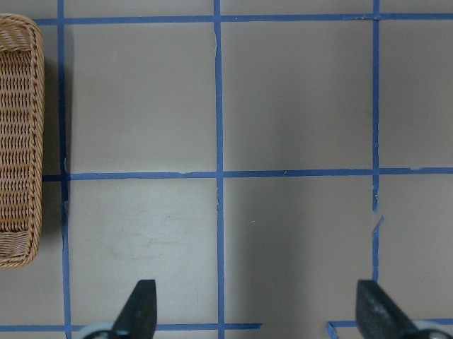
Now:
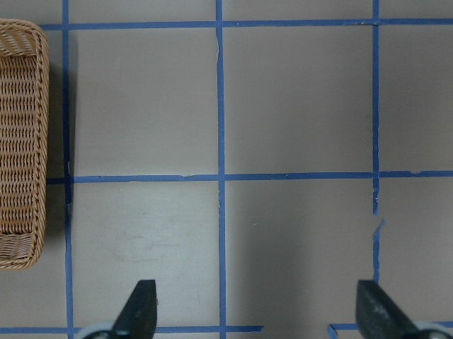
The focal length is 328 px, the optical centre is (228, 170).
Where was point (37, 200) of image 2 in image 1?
[33, 197]
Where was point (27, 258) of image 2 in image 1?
[24, 256]
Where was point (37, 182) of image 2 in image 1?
[32, 179]
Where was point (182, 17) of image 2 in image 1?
[180, 11]
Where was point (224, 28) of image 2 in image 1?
[222, 23]
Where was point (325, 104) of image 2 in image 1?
[325, 100]
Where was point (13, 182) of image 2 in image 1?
[8, 179]
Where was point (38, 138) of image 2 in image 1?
[34, 134]
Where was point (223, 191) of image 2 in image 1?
[221, 188]
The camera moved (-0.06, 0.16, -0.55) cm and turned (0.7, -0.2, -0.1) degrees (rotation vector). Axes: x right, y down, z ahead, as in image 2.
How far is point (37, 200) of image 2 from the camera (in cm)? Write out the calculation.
In image 1: (33, 197)
Lens distortion: small
With the camera's turn undone = (33, 197) rotated by (-0.7, 0.2, 0.1) degrees = (34, 201)
Disparity in x = 34 - 37 = -3 px, too small to triangulate
Estimated depth ≈ 46.0 cm
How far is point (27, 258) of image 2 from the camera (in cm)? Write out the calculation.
In image 1: (24, 256)
Lens distortion: small
With the camera's turn undone = (24, 256) rotated by (-0.7, 0.2, 0.1) degrees = (25, 260)
Disparity in x = 25 - 27 = -2 px, too small to triangulate
Estimated depth ≈ 45.6 cm
